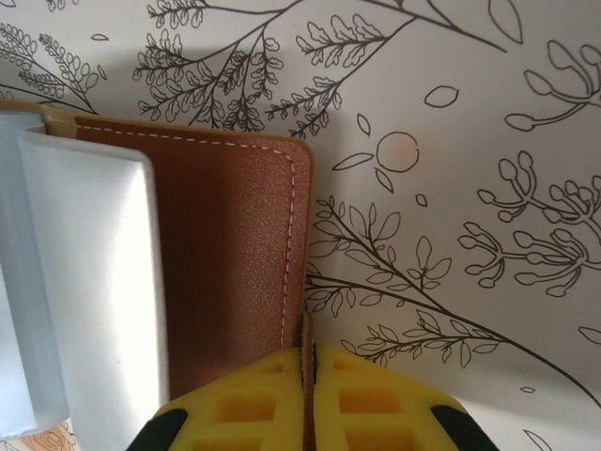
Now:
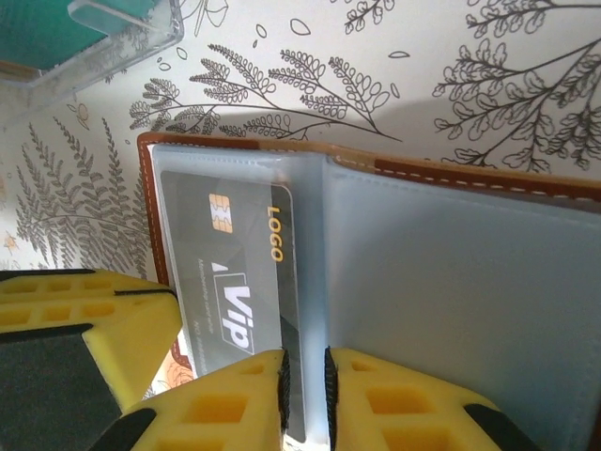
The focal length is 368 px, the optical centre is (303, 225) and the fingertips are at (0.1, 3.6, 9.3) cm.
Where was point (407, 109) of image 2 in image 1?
[115, 91]
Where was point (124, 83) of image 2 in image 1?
out of view
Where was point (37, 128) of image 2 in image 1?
out of view
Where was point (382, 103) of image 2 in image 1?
[93, 84]
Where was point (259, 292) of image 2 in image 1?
out of view
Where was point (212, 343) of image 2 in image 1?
out of view
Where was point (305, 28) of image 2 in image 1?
[11, 1]
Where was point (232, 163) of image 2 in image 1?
out of view
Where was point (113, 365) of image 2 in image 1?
out of view
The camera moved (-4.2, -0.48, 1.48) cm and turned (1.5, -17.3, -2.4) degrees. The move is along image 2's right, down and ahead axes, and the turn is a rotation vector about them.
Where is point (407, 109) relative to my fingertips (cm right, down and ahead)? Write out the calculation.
Same point in image 1: (115, 91)
Lens distortion: small
With the camera's turn undone = (115, 91) rotated by (-1.5, 17.3, 2.4) degrees = (245, 109)
Parallax in x = 245 - 407 = -162 px
Pixels from centre = 245 - 303 = -58 px
Depth = (focal length · move right - pixels from centre · move ahead) / parallax = (368 · (-4.2) - (-58) · 1.48) / (-162) = (-1545.6 - (-85.84)) / (-162) = -1459.76 / (-162) = 9.0 cm
Right of the camera = (x - centre x) · depth / focal length = (407 - 303) · 9.0 / 368 = 2.5 cm
Down from the camera = (y - centre y) · depth / focal length = (109 - 225) · 9.0 / 368 = -2.8 cm
From the fingertips = (right, down, depth) - fingertips = (2.5, -2.8, 9.0) - (0.1, 3.6, 9.3) = (2.4, -6.4, -0.3) cm
Would the fingertips close on that exact spot? no
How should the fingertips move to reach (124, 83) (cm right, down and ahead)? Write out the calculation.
Same point in image 1: out of view, so can't triangulate
Depth by eye ≈ 14.4 cm
Right of the camera = (x - centre x) · depth / focal length = (124 - 303) · 14.4 / 368 = -7.0 cm
Down from the camera = (y - centre y) · depth / focal length = (83 - 225) · 14.4 / 368 = -5.6 cm
From the fingertips = (right, down, depth) - fingertips = (-7.0, -5.6, 14.4) - (0.1, 3.6, 9.3) = (-7.1, -9.2, 5.1) cm
Would the fingertips close on that exact spot? no
